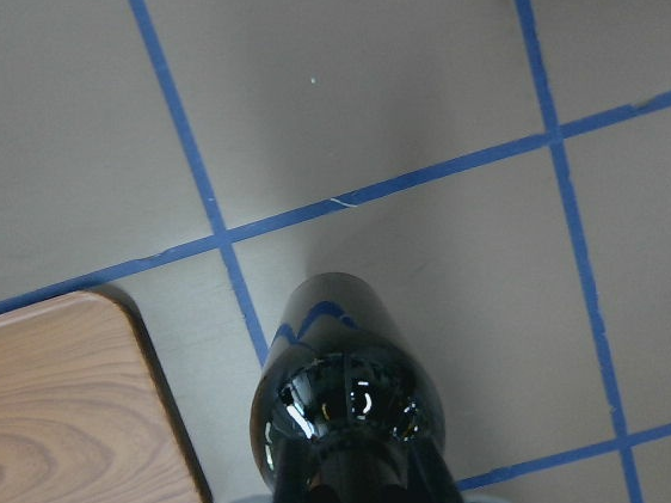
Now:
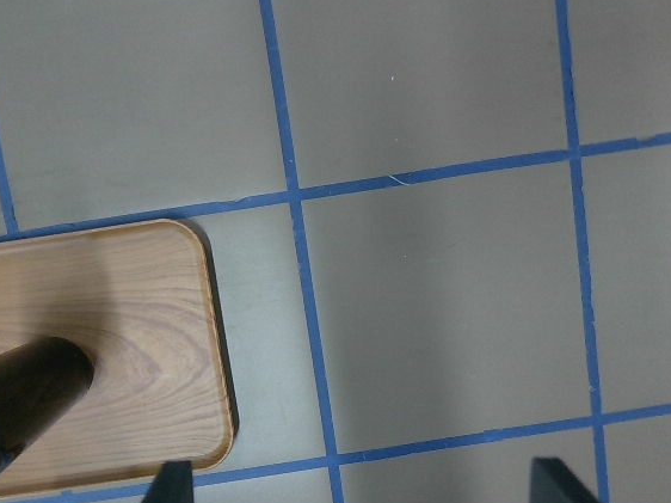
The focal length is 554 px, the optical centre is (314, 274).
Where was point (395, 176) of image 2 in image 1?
[338, 198]
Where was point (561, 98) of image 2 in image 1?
[529, 69]
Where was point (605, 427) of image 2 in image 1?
[634, 448]
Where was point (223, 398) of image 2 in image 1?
[188, 475]
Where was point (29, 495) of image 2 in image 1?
out of view
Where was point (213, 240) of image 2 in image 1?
[140, 303]
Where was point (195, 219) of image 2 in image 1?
[114, 283]
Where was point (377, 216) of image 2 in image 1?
[325, 248]
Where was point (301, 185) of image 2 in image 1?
[228, 226]
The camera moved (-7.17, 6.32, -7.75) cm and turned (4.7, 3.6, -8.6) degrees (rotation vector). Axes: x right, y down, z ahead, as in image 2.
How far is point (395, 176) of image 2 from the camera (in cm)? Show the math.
In image 1: (338, 198)
Lens distortion: small
Corrected for the turn = (338, 198) rotated by (-4.7, -3.6, 8.6) degrees = (311, 246)
Shift in x = 311 - 395 = -84 px
Pixels from centre = 311 - 314 = -3 px
Depth = (focal length * move right - pixels from centre * move ahead) / shift = (554 * (-7.17) - (-3) * (-7.75)) / (-84) = (-3972.18 - 23.25) / (-84) = -3995.43 / (-84) = 47.6 cm
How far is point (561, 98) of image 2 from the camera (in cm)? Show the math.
In image 1: (529, 69)
Lens distortion: small
Corrected for the turn = (529, 69) rotated by (-4.7, -3.6, 8.6) degrees = (509, 153)
Shift in y = 153 - 98 = 55 px
Pixels from centre = 153 - 274 = -121 px
Depth = (focal length * move down - pixels from centre * move ahead) / shift = (554 * 6.32 - (-121) * (-7.75)) / 55 = (3501.28 - 937.75) / 55 = 2563.53 / 55 = 46.6 cm
